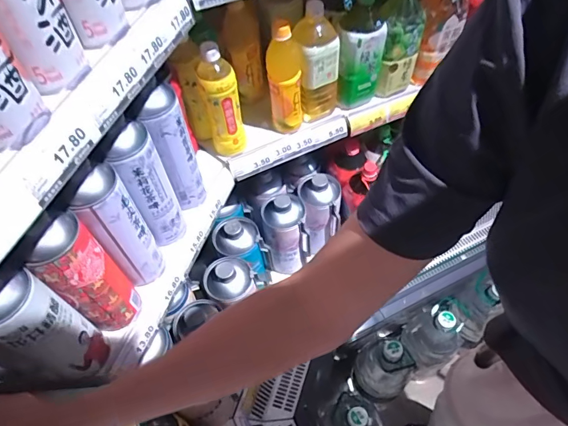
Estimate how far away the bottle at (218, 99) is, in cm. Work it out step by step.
Endpoints: (207, 41), (235, 155)
Real span ≈ 20.7 cm
Apparent span = √((235 - 207)² + (155 - 41)²) = 117 px
Focal length ≈ 400 px
Depth = focal length · real span / apparent span = 400 · 20.7 / 117 = 70.8 cm
